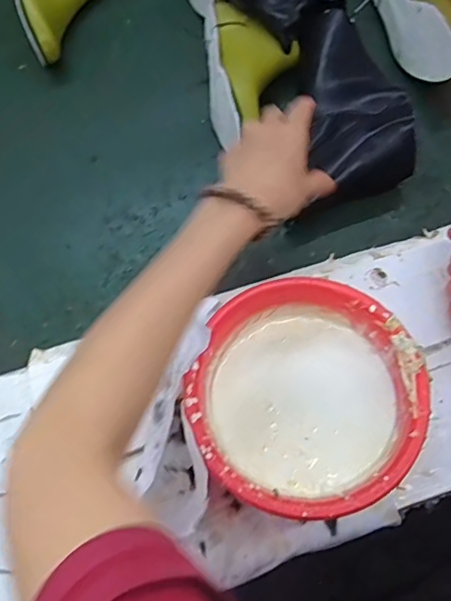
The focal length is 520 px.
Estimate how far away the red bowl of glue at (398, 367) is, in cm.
45.3
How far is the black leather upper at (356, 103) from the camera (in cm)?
63.5
